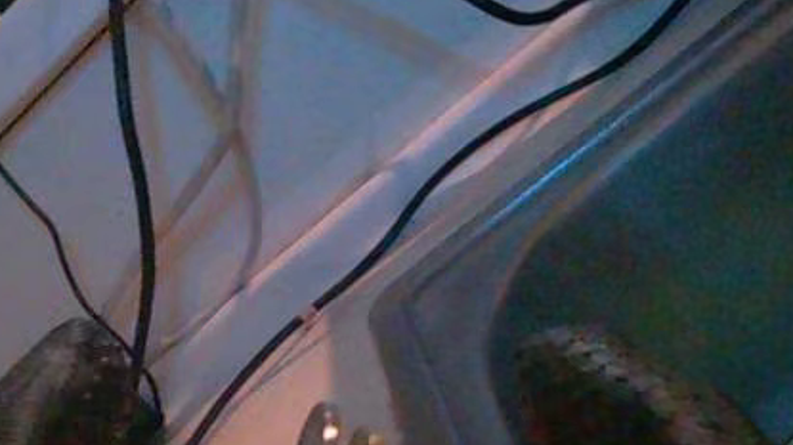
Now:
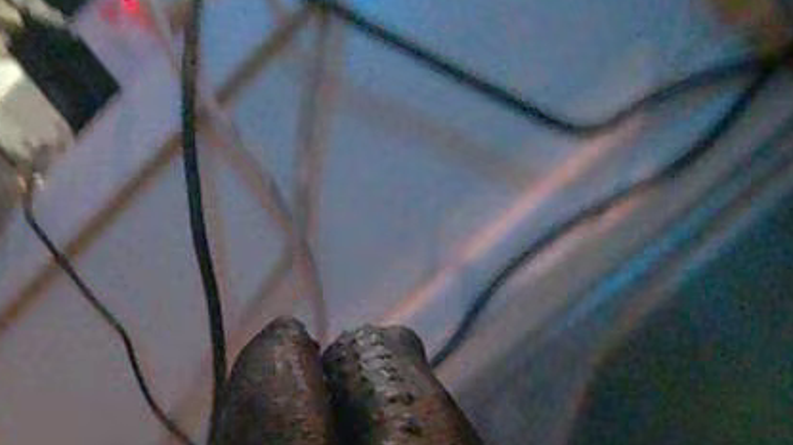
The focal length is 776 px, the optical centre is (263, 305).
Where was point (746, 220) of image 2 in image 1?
[677, 114]
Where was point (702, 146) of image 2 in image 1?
[641, 43]
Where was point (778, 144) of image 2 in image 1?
[714, 39]
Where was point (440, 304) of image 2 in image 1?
[376, 202]
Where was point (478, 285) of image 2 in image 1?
[416, 180]
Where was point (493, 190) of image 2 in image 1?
[433, 85]
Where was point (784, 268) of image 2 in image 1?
[711, 163]
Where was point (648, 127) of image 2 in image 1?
[590, 22]
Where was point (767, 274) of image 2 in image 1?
[694, 168]
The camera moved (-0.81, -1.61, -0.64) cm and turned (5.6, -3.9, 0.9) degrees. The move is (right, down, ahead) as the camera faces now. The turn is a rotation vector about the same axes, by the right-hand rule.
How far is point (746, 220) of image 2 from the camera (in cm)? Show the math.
In image 1: (677, 114)
Lens distortion: small
Corrected for the turn = (677, 114) rotated by (-5.6, 3.9, -0.9) degrees = (736, 180)
Shift in y = 180 - 220 = -40 px
Pixels from centre = 180 - 305 = -125 px
Depth = (focal length × move down - pixels from centre × move ahead) / shift = (776 × (-1.61) - (-125) × (-0.64)) / (-40) = (-1249.36 - 80) / (-40) = -1329.36 / (-40) = 33.2 cm
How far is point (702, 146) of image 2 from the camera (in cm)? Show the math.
In image 1: (641, 43)
Lens distortion: small
Corrected for the turn = (641, 43) rotated by (-5.6, 3.9, -0.9) degrees = (693, 111)
Shift in y = 111 - 146 = -35 px
Pixels from centre = 111 - 305 = -194 px
Depth = (focal length × move down - pixels from centre × move ahead) / shift = (776 × (-1.61) - (-194) × (-0.64)) / (-35) = (-1249.36 - 124.16) / (-35) = -1373.52 / (-35) = 39.2 cm
